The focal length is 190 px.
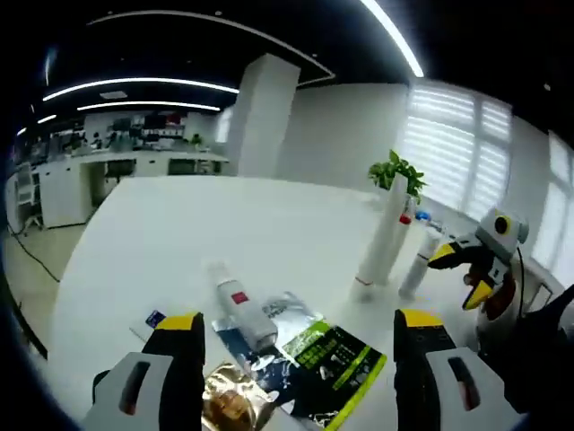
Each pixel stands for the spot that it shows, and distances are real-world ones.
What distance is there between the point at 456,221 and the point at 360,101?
2.257m

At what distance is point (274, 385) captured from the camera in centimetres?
11.8

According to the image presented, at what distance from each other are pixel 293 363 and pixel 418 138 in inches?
108.27

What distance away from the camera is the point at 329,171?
9.825 feet

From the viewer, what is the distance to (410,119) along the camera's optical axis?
1.956 m

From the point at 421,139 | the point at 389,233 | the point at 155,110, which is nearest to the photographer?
the point at 389,233

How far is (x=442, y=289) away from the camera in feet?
1.038

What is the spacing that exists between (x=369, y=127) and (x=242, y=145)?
6.169 ft

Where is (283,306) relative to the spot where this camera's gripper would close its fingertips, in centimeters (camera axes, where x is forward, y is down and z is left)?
(9.1, 4.5, 1.2)

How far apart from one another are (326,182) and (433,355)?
314.2 centimetres

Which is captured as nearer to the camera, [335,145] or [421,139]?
[421,139]

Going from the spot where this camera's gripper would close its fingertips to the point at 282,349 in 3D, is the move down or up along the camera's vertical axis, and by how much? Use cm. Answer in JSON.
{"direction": "down", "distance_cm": 6.8}

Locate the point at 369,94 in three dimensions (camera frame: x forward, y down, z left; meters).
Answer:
(2.275, -2.066, -1.153)

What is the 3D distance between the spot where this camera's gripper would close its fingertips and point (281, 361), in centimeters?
7.6

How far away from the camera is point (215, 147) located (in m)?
3.847

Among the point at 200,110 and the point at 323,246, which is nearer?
the point at 323,246

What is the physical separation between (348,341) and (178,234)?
32.8cm

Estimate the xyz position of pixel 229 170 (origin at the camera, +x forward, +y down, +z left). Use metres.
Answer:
(2.688, -0.870, 1.023)

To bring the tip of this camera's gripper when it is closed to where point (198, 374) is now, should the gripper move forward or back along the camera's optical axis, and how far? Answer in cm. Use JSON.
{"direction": "back", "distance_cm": 6.6}

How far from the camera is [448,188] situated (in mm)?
1755

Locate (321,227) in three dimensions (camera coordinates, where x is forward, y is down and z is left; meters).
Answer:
(0.518, 0.001, -0.069)

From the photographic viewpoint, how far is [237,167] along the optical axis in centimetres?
252.2

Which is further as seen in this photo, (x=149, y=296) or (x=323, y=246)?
(x=323, y=246)

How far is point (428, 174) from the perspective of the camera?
194.0 cm

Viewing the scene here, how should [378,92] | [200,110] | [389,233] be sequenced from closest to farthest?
1. [389,233]
2. [378,92]
3. [200,110]

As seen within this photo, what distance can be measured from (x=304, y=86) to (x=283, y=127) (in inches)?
58.89

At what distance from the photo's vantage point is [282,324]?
0.187 meters
